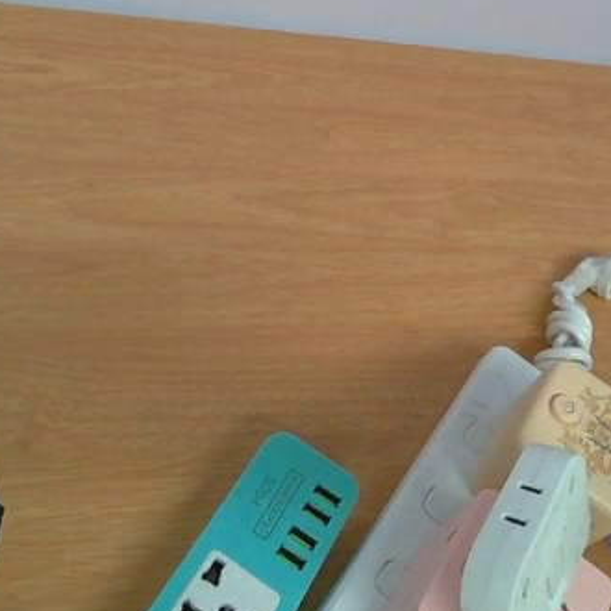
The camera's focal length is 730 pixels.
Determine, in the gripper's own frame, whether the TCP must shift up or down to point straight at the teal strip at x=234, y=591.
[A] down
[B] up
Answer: A
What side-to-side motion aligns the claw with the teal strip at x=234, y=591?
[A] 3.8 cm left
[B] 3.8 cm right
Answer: A
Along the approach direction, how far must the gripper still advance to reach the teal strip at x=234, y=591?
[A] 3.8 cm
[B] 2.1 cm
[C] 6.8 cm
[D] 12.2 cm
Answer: D
